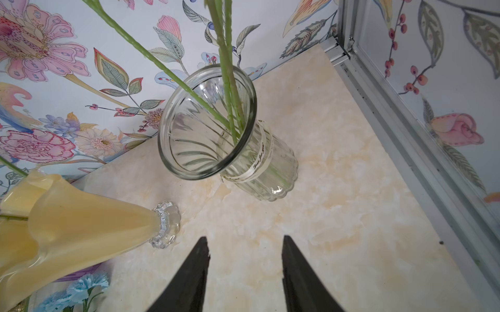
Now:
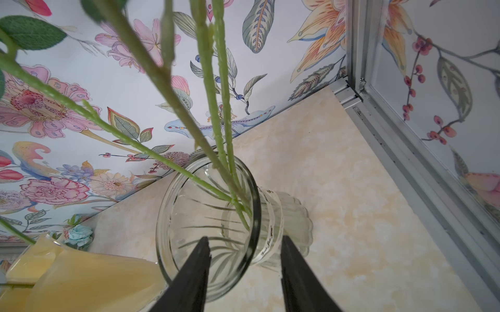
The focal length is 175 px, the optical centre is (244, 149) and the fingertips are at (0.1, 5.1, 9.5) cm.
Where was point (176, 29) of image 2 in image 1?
out of view
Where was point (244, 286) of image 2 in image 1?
[234, 224]
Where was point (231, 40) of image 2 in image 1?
out of view
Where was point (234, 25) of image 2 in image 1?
out of view
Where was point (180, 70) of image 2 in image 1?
[171, 10]
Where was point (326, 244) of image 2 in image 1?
[309, 183]
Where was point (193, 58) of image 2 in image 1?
out of view
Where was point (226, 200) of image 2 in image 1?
[222, 124]
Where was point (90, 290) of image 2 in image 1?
[89, 217]
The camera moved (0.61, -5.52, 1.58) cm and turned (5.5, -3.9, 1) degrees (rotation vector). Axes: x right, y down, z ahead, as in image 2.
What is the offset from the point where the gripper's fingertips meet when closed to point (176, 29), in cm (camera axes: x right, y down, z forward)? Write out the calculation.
Match in image 1: out of view, so can't triangulate
Depth by eye: about 23.6 cm
Right of the camera: about -9.2 cm
Down from the camera: about -15.2 cm
Offset = (right, down, depth) - fingertips = (-9.2, -15.2, 23.6) - (0.1, 5.1, 9.5) = (-9.3, -20.3, 14.1) cm
Between the fingers? no
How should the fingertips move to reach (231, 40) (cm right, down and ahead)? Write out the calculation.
Match in image 1: out of view, so can't triangulate
Depth by eye: about 26.2 cm
Right of the camera: about -1.9 cm
Down from the camera: about -15.3 cm
Offset = (right, down, depth) - fingertips = (-1.9, -15.3, 26.2) - (0.1, 5.1, 9.5) = (-2.0, -20.4, 16.7) cm
Between the fingers? no
